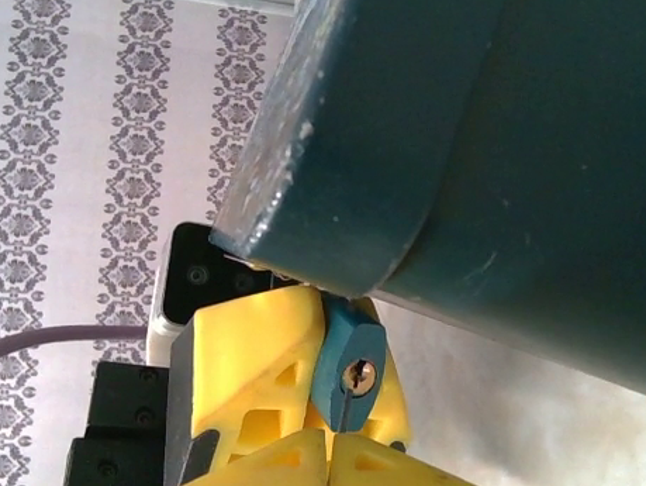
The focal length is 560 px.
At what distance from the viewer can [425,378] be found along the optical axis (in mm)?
275

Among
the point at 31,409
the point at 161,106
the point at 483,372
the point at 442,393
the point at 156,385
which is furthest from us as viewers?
the point at 161,106

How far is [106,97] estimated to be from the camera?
756 mm

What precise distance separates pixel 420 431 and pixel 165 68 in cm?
66.4

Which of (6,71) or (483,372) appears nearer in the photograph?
(483,372)

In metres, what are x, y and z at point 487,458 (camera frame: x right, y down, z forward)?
(0.065, 0.084, 0.214)

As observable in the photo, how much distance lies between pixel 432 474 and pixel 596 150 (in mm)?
48

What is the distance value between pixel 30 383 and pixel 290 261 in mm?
734

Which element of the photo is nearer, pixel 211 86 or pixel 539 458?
pixel 539 458

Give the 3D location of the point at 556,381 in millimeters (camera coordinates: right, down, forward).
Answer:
(75, 44, 176)

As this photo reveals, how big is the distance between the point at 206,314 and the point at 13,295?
2.176ft

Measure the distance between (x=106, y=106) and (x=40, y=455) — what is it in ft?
1.505

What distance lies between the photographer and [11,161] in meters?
0.717

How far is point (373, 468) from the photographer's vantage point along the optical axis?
0.078 metres

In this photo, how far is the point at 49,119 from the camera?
73.5 centimetres

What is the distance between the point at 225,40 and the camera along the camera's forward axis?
2.643 ft

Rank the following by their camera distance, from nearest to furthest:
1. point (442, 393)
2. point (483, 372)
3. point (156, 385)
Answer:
point (156, 385)
point (483, 372)
point (442, 393)

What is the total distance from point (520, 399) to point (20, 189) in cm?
70.6

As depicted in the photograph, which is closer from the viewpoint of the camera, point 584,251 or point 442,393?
point 584,251

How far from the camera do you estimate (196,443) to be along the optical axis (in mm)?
123

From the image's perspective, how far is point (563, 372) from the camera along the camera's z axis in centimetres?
17.3

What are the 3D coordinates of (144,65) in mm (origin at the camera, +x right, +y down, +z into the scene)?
(-248, -246, 774)

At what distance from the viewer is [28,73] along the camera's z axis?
73.6 cm
